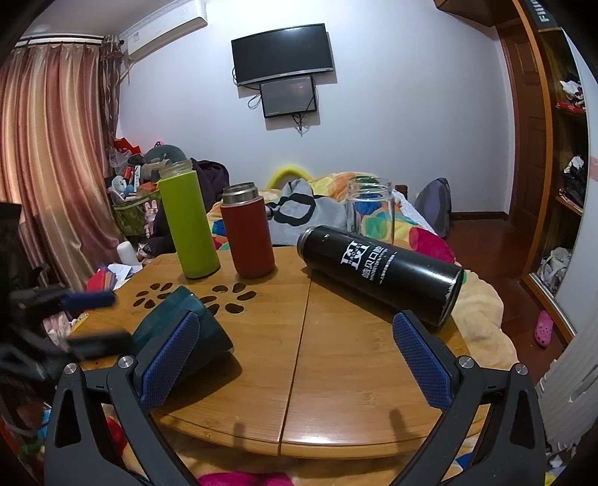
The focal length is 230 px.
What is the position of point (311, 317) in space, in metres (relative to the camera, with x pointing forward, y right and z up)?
(0.237, 0.018, -0.074)

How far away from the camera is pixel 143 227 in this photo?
5.316 feet

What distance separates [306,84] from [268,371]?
1781 millimetres

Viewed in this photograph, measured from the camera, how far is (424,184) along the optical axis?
65.92 inches

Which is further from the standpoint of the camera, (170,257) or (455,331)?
(170,257)

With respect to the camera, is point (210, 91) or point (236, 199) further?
point (210, 91)

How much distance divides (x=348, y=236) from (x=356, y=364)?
5.68 inches

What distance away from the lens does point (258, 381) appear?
6.62 inches

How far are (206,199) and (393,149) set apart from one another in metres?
1.443

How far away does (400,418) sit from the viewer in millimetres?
119

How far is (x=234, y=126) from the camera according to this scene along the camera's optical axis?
1648 millimetres

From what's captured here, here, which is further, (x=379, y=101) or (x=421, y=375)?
(x=379, y=101)

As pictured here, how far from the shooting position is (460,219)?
177.9cm

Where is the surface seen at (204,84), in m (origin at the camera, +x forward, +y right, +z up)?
(1.471, -0.749, 1.371)

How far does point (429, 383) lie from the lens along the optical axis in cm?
6.6

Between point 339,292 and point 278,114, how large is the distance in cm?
166.5

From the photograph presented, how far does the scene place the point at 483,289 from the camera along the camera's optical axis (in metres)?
0.342

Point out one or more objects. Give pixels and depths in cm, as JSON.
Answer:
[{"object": "round wooden worktop", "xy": [336, 354], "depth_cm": 18.7}]
